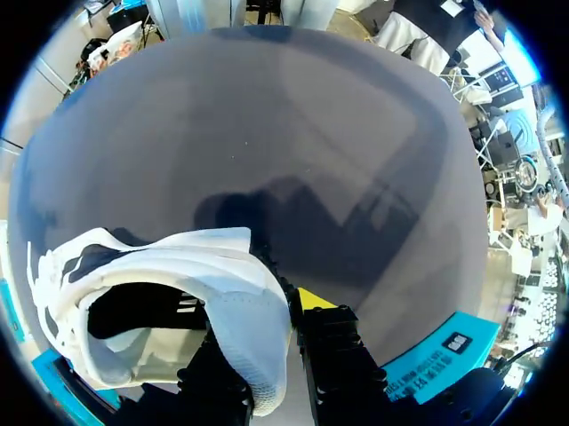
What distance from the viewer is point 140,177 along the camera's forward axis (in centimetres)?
17.0

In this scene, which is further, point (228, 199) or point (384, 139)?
point (384, 139)

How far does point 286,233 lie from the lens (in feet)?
0.641

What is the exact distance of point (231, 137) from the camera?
0.627 ft

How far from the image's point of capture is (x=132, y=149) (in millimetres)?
168

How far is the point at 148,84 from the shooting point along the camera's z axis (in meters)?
0.172

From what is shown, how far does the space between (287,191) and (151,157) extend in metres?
0.167

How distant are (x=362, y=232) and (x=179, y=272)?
0.199 m

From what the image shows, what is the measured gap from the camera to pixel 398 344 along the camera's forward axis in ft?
0.713

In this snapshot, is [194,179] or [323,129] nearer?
[194,179]

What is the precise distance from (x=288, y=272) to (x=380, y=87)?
1.095 feet

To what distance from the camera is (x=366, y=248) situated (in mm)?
211

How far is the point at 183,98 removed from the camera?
183 mm

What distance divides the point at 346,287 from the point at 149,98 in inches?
14.31

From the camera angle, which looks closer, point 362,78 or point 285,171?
point 285,171

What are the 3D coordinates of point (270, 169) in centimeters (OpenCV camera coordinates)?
(-1.3, -5.2, 19.7)

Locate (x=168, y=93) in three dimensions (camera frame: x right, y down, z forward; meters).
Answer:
(-0.156, -0.169, 0.179)

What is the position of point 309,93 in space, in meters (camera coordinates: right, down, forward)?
(0.036, -0.167, 0.212)

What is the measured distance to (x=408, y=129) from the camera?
241 millimetres

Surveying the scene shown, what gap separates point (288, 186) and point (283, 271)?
0.294ft

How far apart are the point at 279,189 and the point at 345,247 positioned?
99mm
